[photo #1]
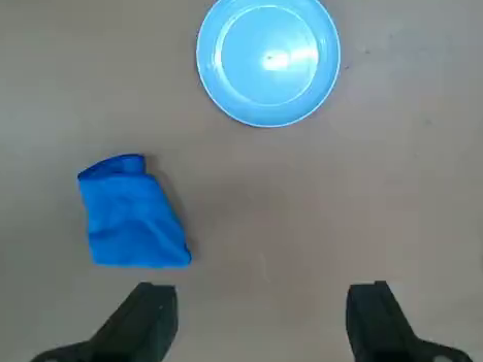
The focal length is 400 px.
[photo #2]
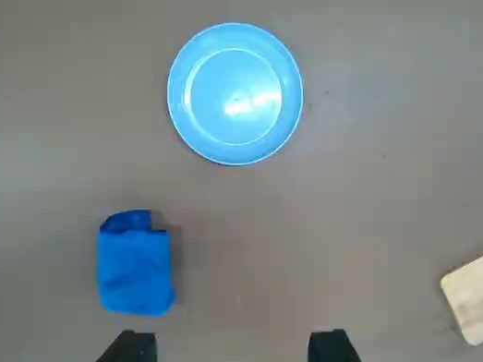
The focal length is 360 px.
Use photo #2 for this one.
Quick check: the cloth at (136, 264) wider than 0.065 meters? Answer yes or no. Yes
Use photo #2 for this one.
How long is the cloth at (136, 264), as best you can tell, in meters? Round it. It's about 0.17 meters long.
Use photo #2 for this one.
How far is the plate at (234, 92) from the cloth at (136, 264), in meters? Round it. That's roughly 0.31 meters.
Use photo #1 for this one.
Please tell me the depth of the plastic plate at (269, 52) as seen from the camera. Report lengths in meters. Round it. That's 0.56 meters.
